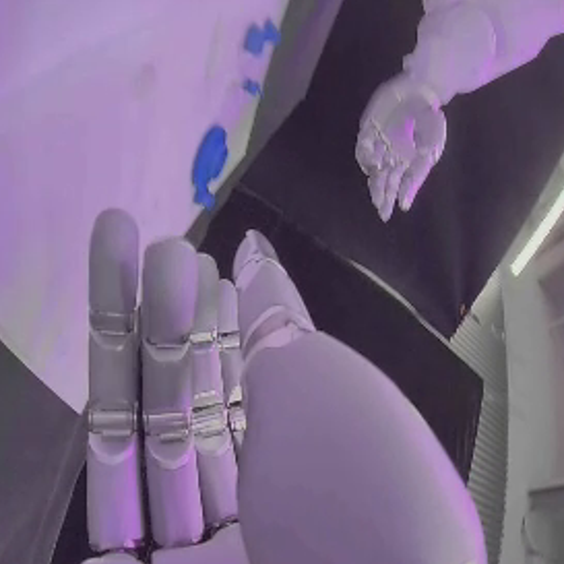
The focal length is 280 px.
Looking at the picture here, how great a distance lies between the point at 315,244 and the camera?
1.060 meters

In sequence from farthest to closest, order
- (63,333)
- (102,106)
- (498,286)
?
(498,286)
(63,333)
(102,106)

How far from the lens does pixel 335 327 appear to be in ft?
3.176

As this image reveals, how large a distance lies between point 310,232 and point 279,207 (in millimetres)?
138

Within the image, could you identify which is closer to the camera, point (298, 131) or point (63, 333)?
point (63, 333)

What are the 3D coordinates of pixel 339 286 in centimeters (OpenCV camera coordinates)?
(21.2, 1.0, 103.0)

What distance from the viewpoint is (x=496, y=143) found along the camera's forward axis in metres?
0.749

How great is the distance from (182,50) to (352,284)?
0.948 m

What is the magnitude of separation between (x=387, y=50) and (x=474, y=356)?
1.246 meters

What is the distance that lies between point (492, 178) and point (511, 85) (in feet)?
0.887

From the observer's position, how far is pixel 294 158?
2.998 ft

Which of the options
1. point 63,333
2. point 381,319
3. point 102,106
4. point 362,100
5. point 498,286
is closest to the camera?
point 102,106

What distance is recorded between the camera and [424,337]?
108.0 cm

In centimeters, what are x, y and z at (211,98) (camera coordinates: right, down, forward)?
(-6.7, -14.4, 25.4)

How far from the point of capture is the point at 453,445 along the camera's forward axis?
3.129 feet

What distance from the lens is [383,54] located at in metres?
0.677

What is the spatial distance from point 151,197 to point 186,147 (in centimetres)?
5.5

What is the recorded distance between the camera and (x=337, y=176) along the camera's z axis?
928mm

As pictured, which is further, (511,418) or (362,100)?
(511,418)

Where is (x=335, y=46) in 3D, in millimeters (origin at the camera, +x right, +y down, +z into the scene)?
(138, -527, 690)

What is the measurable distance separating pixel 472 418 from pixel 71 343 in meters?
1.409

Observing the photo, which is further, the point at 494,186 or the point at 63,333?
the point at 494,186

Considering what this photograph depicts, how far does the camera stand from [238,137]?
0.394 metres
